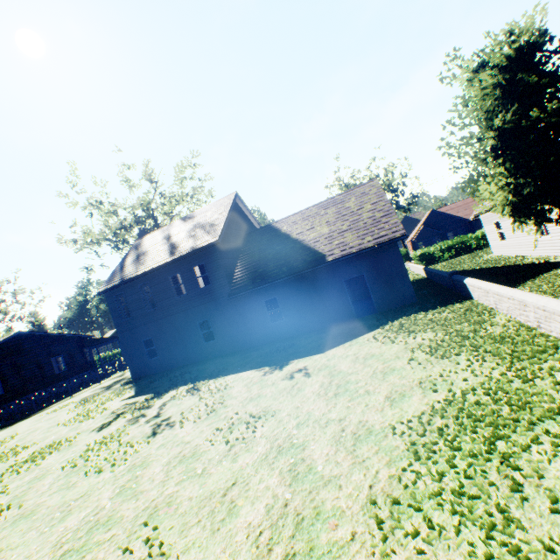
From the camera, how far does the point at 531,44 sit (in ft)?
23.6

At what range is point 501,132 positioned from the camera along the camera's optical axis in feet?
24.7

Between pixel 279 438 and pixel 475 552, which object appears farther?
pixel 279 438

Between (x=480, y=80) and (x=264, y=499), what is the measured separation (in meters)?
11.4

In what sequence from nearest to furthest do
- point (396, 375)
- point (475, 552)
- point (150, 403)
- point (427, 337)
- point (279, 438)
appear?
point (475, 552), point (279, 438), point (396, 375), point (427, 337), point (150, 403)

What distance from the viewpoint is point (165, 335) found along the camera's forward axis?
19.5 metres

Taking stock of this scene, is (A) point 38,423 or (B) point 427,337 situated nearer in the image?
(B) point 427,337

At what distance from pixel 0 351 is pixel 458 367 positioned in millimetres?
33028

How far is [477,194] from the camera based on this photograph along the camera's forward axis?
28.1ft

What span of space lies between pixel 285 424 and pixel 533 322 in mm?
6420

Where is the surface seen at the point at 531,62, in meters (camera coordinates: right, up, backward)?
(6.31, 5.45, -7.02)

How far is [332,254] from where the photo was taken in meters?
15.4

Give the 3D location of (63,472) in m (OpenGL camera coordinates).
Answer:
(-6.03, -5.37, -7.79)

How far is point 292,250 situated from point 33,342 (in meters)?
26.3

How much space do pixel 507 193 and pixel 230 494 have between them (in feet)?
32.6

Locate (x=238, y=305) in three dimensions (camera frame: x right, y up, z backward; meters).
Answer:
(-2.59, -1.61, -17.47)

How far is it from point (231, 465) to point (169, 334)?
51.1 feet

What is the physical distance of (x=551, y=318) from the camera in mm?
5895

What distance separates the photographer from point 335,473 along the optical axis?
4254 mm

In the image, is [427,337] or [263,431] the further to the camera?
[427,337]

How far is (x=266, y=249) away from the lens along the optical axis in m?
19.2

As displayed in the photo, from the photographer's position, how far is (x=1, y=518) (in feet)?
21.0

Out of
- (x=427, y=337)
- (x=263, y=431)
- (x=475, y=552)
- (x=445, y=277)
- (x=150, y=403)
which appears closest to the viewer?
(x=475, y=552)
